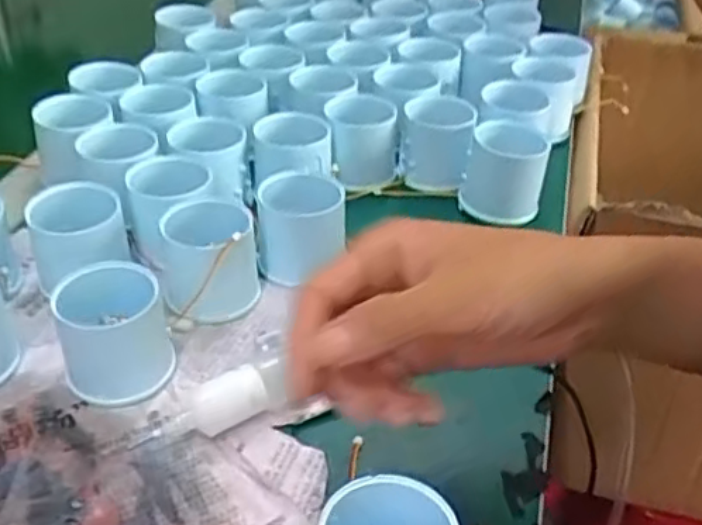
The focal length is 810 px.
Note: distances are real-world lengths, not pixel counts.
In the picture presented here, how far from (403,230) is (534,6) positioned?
51.4 centimetres

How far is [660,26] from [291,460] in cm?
174.9

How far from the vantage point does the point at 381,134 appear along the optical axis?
1.825ft

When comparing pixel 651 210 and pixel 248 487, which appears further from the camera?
pixel 651 210

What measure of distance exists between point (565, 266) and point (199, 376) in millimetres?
202

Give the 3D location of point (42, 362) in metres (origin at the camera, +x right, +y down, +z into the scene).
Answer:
(-0.162, 0.053, 0.428)

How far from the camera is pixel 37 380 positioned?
1.362ft

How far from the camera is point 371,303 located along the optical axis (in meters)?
0.297

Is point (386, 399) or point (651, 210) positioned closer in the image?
point (386, 399)

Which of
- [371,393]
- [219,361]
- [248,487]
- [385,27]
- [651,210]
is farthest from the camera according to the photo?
[385,27]

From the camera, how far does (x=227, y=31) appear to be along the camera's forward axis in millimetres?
680

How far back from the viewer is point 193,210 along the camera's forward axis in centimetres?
46.5

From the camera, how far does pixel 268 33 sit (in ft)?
2.238

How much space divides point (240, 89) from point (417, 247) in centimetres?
32.6

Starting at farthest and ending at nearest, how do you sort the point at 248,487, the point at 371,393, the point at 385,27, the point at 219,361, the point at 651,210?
the point at 385,27 > the point at 651,210 > the point at 219,361 > the point at 248,487 > the point at 371,393

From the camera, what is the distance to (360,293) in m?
0.316

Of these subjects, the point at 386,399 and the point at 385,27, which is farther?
the point at 385,27

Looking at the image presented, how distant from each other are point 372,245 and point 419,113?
0.275 metres

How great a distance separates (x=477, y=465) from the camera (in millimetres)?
467

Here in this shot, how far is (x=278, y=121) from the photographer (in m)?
0.552

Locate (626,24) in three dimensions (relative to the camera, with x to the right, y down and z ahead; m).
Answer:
(0.601, -0.519, 1.762)

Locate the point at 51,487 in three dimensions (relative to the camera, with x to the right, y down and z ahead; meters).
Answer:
(-0.133, 0.100, 0.360)

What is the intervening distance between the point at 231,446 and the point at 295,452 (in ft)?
0.100
